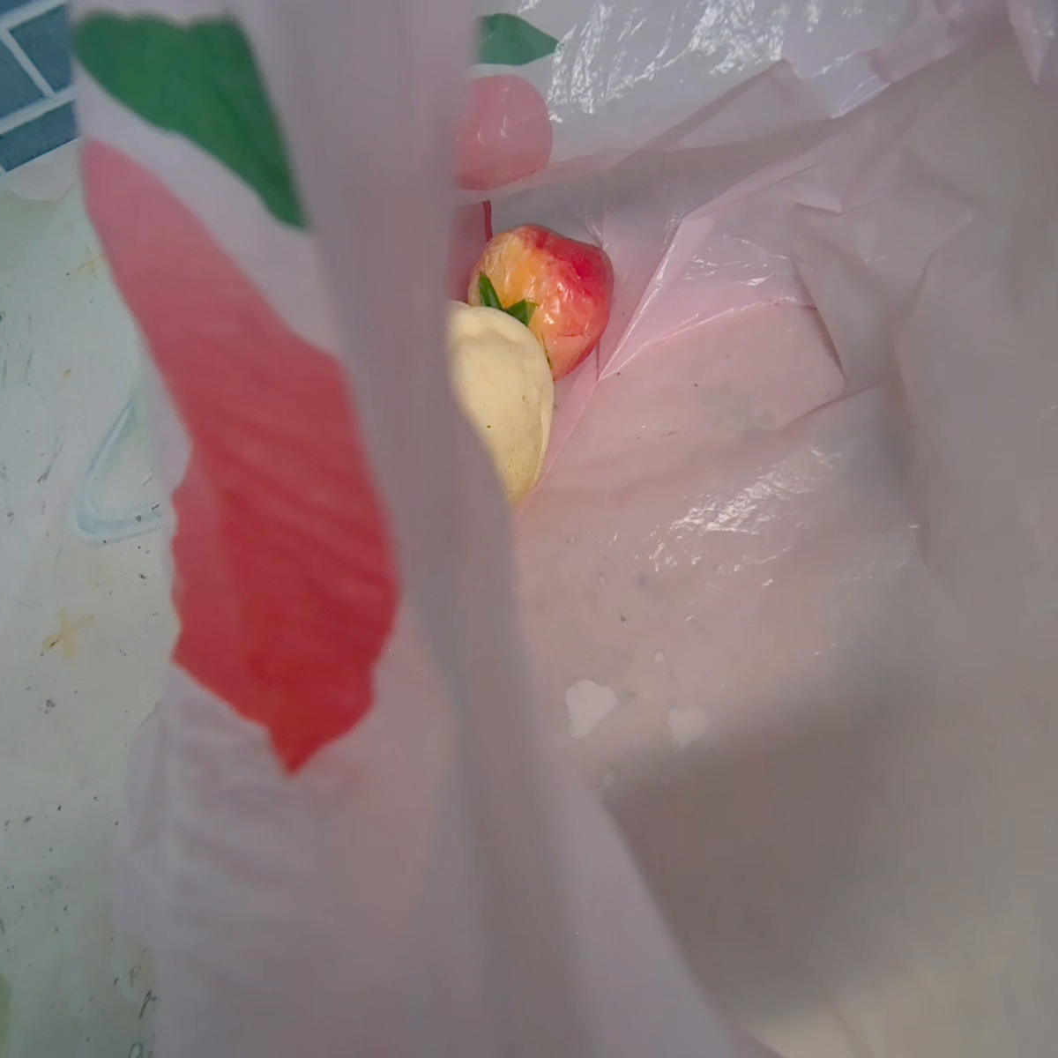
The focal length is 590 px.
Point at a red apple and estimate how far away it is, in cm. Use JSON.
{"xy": [545, 277], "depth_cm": 20.2}
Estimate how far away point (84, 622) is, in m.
0.261
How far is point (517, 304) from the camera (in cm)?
20.2
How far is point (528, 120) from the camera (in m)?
0.152
